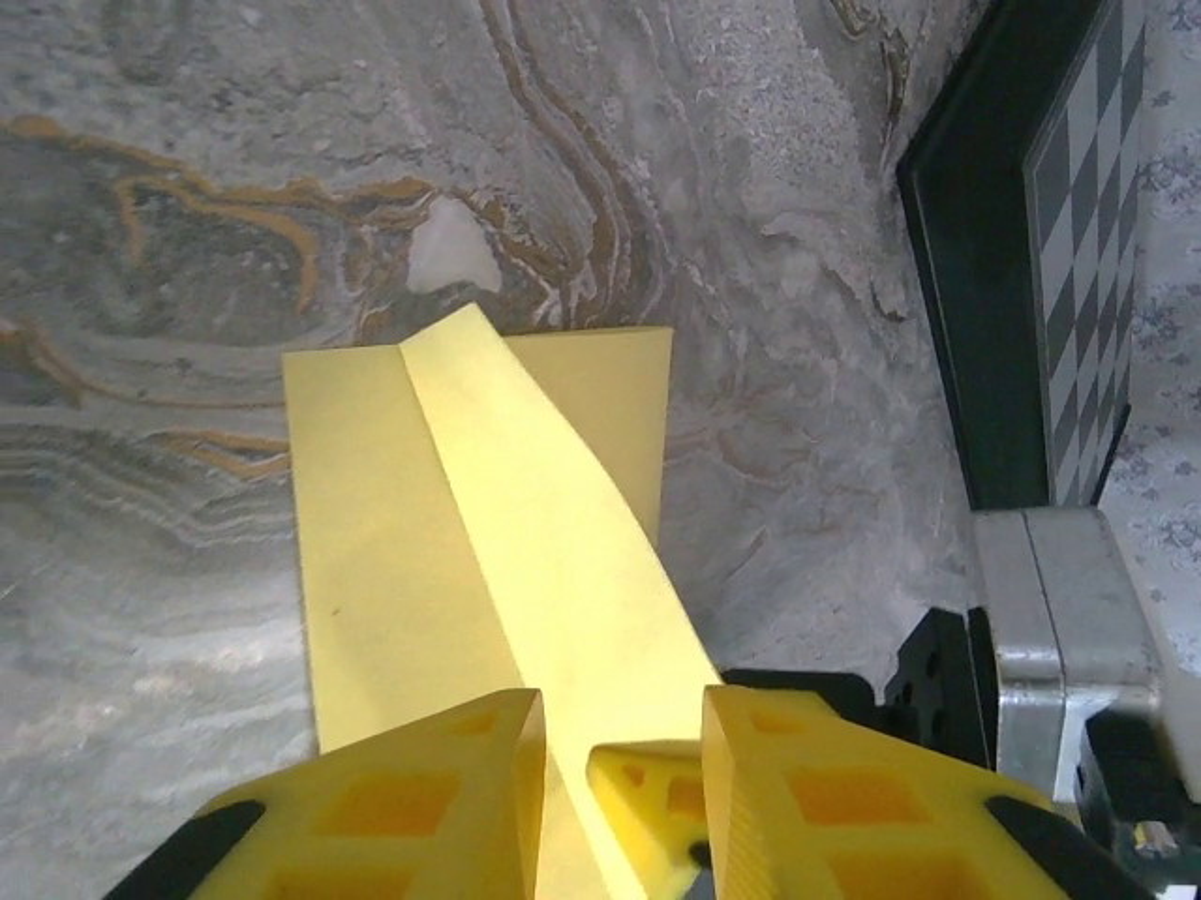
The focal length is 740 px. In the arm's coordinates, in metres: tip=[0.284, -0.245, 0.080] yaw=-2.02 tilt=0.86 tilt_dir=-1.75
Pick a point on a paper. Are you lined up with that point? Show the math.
Paper: at (477, 561)
Spot straight below the gripper: (351, 583)
Gap right in the image ≈ 0.029 m
Gap up in the image ≈ -0.005 m (measured parallel to the ground, though from here the point appears above the landing spot)
Image right, in the arm's axes = (cos(yaw), sin(yaw)) = (cos(-2.02), sin(-2.02)) = (-0.434, -0.901)
Image up, in the arm's axes = (-sin(yaw), cos(yaw)) = (0.901, -0.434)
Move = gap right × image right + gap up × image up = 0.029 × (-0.434, -0.901) + (-0.005) × (0.901, -0.434) = (-0.017, -0.024) m
Goal = tip + move = (0.284, -0.245) + (-0.017, -0.024) = (0.267, -0.269) m
Distance to move = √((-0.017)² + (-0.024)²) = 0.029 m
Lined up (within 0.02 m)? 0.029 ≥ 0.02, so no
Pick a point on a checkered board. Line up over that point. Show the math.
Checkered board: at (1081, 164)
Spot straight below the gripper: (351, 583)
Gap right in the image ≈ 0.317 m
Gap up in the image ≈ 0.098 m
Image right, in the arm's axes = (cos(yaw), sin(yaw)) = (cos(-2.02), sin(-2.02)) = (-0.434, -0.901)
Image up, in the arm's axes = (-sin(yaw), cos(yaw)) = (0.901, -0.434)
Move = gap right × image right + gap up × image up = 0.317 × (-0.434, -0.901) + 0.098 × (0.901, -0.434) = (-0.049, -0.328) m
Goal = tip + move = (0.284, -0.245) + (-0.049, -0.328) = (0.235, -0.573) m
Distance to move = √((-0.049)² + (-0.328)²) = 0.332 m
Lined up before the move (within 0.02 m)? 0.332 ≥ 0.02, so no
